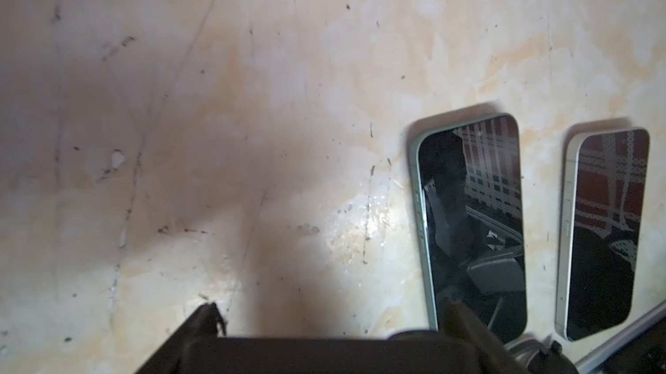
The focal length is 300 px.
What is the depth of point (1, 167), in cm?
11.9
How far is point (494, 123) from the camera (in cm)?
17.4
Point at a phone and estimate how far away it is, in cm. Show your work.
Pixel: (606, 156)
Opposite edges: (589, 335), (609, 130)
Apparent size = √((609 - 589)² + (335 - 130)²) = 206 px
True size ≈ 14.6 cm
Depth = focal length · true size / apparent size = 300 · 14.6 / 206 = 21.3 cm
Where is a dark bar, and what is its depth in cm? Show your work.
Pixel: (443, 357)
Opposite edges: (181, 356), (476, 357)
Apparent size = √((476 - 181)² + (357 - 356)²) = 295 px
True size ≈ 6.8 cm
Depth = focal length · true size / apparent size = 300 · 6.8 / 295 = 6.9 cm
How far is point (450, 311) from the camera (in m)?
0.090
